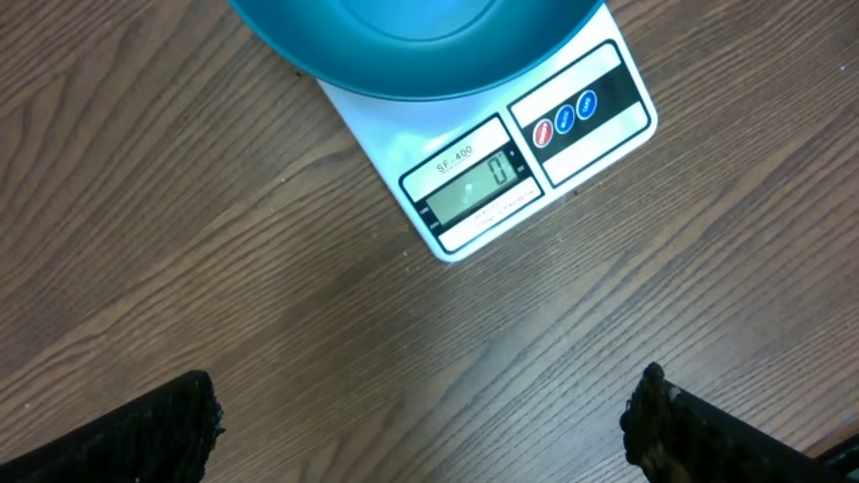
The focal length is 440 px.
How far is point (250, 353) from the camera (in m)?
0.287
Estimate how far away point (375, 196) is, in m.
0.271
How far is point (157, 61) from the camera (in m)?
0.256
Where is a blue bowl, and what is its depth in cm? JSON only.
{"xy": [395, 48], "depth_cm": 23.1}
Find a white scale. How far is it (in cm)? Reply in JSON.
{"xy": [481, 154], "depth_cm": 24.8}
